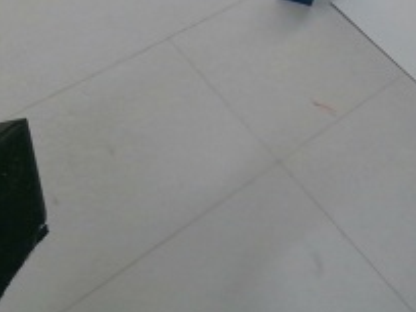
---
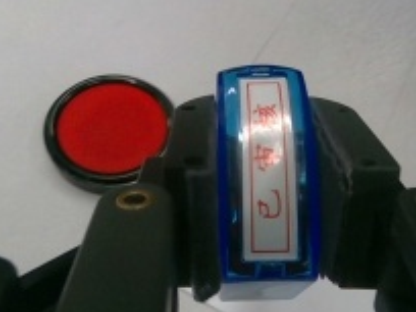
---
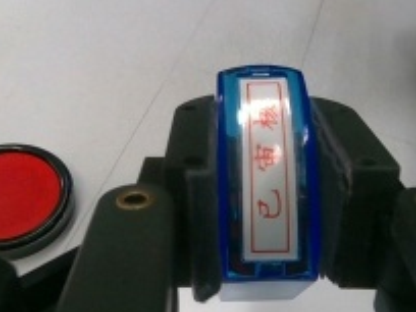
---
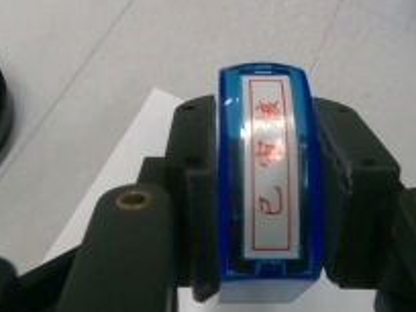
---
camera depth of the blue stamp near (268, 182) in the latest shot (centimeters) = 8
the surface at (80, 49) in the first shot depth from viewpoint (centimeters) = 23
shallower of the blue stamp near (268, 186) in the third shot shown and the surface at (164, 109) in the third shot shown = blue stamp near (268, 186) in the third shot shown
